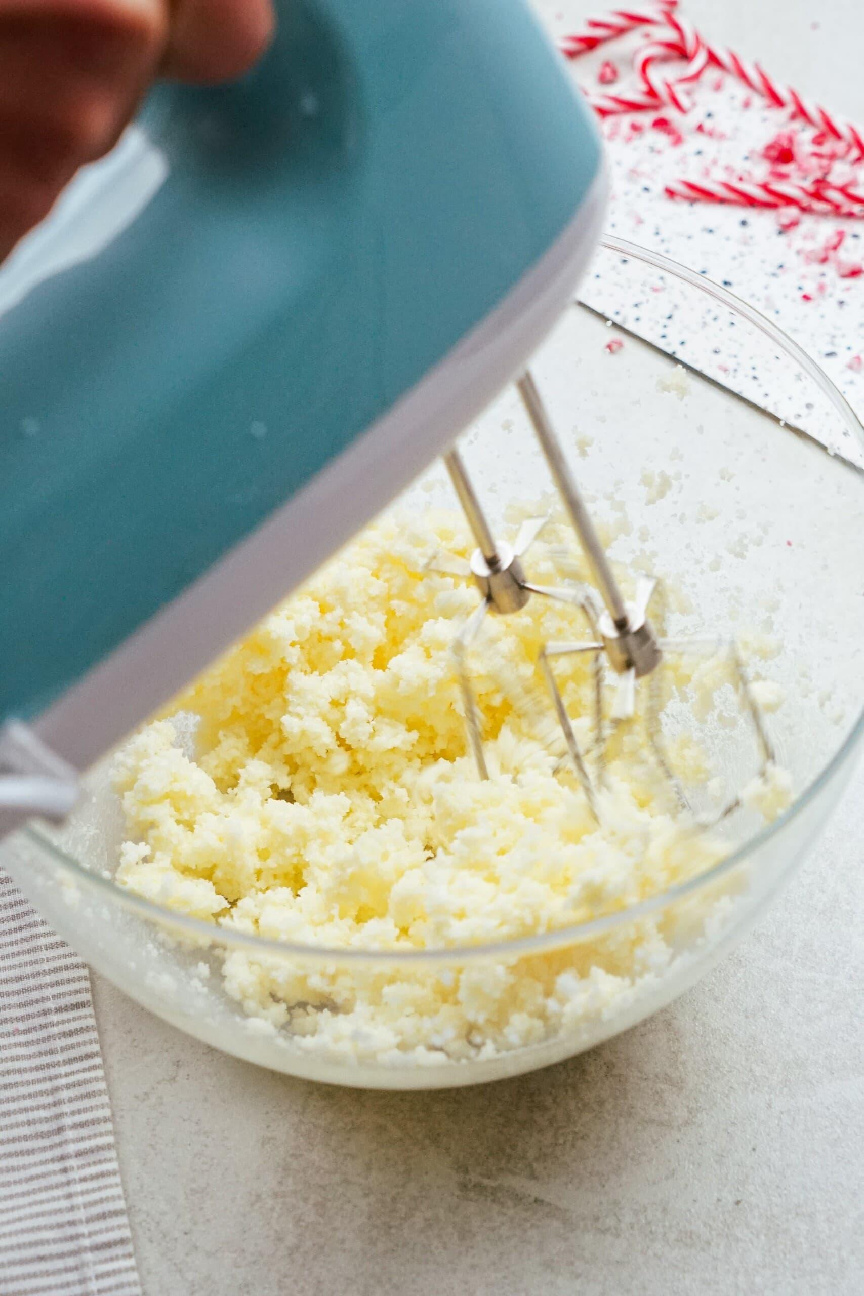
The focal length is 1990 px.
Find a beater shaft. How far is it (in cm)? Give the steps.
Location: (573, 502)
Edges: (524, 375), (624, 629)
Size in the image = √((624 - 524)² + (629 - 375)²) = 273 px
Real size ≈ 7.0 cm
Distance from the camera = focal length × real size / size in the image = 1990 × 7.0 / 273 = 51.0 cm
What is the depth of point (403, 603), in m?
0.63
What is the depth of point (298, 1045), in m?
0.53
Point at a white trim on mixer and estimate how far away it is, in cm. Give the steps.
Location: (319, 510)
Edges: (60, 753), (604, 204)
Size in the image = √((604 - 60)² + (753 - 204)²) = 773 px
Real size ≈ 17.4 cm
Distance from the camera = focal length × real size / size in the image = 1990 × 17.4 / 773 = 44.8 cm
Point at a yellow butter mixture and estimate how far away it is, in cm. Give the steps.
Location: (409, 813)
Edges: (176, 704), (674, 937)
Size in the image = √((674 - 176)² + (937 - 704)²) = 550 px
Real size ≈ 16.3 cm
Distance from the camera = focal length × real size / size in the image = 1990 × 16.3 / 550 = 59.0 cm
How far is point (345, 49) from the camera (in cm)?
42.9
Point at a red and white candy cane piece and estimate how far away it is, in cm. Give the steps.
Location: (667, 51)
Edges: (659, 104), (684, 19)
Size in the image = √((684 - 659)² + (104 - 19)²) = 89 px
Real size ≈ 3.8 cm
Distance from the camera = focal length × real size / size in the image = 1990 × 3.8 / 89 = 85.0 cm
